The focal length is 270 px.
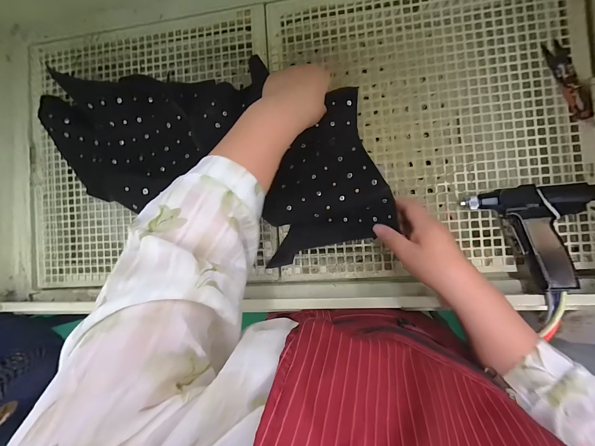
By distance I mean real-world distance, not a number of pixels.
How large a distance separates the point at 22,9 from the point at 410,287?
2.616 ft

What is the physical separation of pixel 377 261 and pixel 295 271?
12.4 centimetres

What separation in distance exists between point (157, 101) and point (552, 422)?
60.5 centimetres

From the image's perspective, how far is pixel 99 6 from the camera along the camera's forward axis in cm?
47.1

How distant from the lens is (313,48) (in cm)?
41.7

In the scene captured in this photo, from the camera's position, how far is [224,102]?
0.403 m

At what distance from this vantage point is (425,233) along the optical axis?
1.001 feet

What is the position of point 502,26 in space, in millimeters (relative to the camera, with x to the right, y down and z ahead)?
(283, -271, 374)

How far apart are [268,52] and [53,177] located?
0.436 m

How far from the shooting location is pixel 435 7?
1.290 ft

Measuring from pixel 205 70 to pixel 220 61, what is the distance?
28 mm

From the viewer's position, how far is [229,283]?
0.236 meters

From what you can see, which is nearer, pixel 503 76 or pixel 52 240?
pixel 503 76

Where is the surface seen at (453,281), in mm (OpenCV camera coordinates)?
(161, 61, 279)

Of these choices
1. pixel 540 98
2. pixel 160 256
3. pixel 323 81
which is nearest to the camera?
pixel 160 256

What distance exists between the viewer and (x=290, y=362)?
0.181 meters

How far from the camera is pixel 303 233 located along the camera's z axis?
41.0 cm

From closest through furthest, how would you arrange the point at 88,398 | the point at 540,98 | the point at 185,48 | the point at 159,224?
the point at 88,398
the point at 159,224
the point at 540,98
the point at 185,48

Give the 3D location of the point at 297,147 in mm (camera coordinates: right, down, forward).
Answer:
(0, -113, 409)

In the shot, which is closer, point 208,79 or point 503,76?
point 503,76

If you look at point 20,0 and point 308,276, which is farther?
point 20,0

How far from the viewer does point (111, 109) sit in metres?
0.422

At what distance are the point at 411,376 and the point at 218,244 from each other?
189 mm
